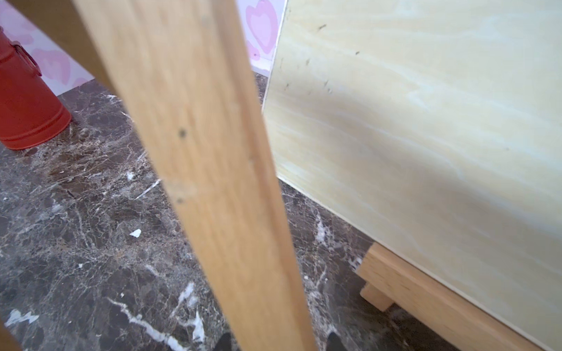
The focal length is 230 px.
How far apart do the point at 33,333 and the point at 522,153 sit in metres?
0.336

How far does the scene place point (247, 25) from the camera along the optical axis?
1.387 ft

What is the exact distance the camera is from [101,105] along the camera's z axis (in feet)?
1.261

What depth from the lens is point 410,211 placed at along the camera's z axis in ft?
0.451

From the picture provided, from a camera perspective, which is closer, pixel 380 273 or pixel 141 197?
pixel 380 273

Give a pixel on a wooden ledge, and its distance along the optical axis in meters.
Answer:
(450, 304), 0.119 meters

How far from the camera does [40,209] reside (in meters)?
0.254

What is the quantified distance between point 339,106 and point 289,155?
51mm

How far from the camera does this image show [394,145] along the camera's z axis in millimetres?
137

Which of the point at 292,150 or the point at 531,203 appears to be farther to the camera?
the point at 292,150

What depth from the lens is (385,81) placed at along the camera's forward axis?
0.134 metres

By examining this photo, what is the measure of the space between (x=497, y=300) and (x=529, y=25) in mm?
119

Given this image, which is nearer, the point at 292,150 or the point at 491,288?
the point at 491,288

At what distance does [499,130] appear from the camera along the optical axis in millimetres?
110

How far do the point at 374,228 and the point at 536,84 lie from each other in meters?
0.096

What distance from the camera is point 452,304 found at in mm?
118

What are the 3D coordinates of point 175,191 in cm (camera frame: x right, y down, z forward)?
(-1.9, 0.3, 4.2)

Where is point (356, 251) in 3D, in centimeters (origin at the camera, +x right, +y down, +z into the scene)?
(6.6, 6.2, 20.3)
